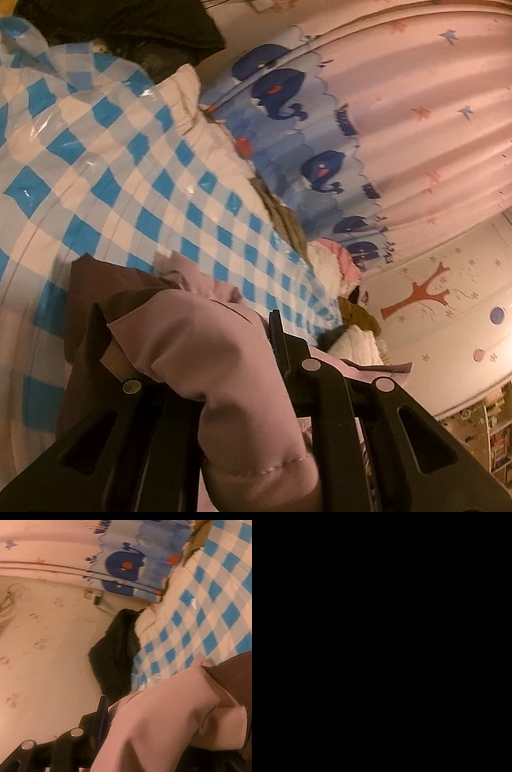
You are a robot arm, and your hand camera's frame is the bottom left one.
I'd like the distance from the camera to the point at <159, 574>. Looks like 89.0cm.
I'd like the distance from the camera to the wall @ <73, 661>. Looks like 118.8cm.
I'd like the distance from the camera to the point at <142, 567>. Looks like 87.6cm.
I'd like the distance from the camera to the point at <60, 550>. Looks like 82.6cm.
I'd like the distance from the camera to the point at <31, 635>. Looks like 123.3cm.
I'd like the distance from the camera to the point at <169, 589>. Looks like 71.9cm.
